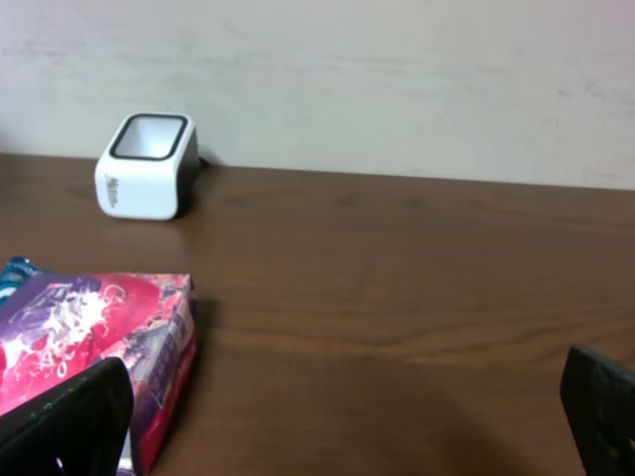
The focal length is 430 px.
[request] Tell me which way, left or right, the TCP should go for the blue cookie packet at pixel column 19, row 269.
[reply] left
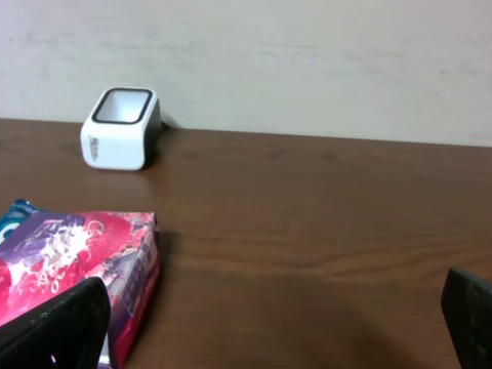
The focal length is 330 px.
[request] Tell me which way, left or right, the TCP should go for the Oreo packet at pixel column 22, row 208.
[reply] left
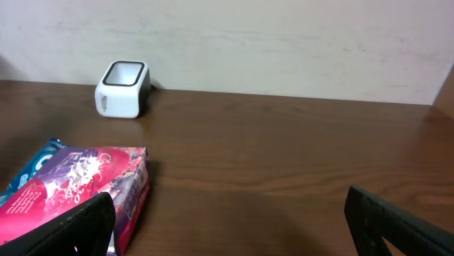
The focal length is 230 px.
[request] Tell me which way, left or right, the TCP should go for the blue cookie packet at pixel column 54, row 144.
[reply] left
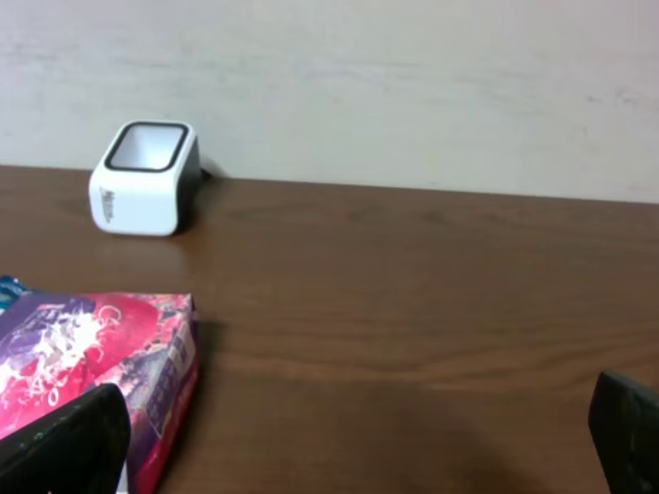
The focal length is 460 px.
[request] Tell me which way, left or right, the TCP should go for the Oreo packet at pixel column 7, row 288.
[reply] left
